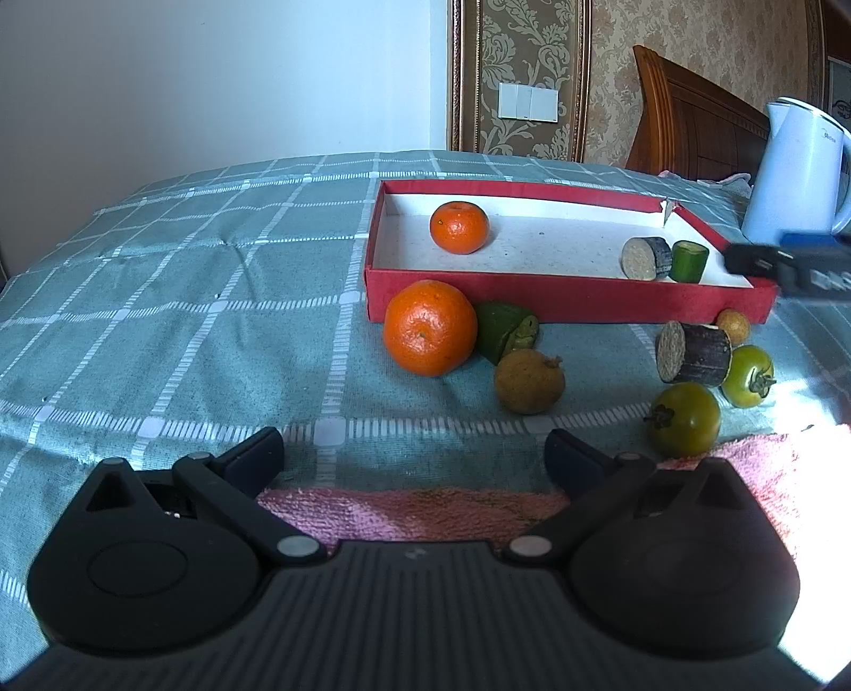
Considering only horizontal position, should the dark green tomato at pixel 684,421 be moved right or left to be centred in the frame?
Answer: Left.
in this photo, which way does the orange at pixel 430,320 have to slide to end up at the dark green tomato at pixel 684,421: right or left?
Answer: Right.
In terms of width, is the orange at pixel 430,320 larger than 0.03 m? (yes/no)
Answer: Yes.
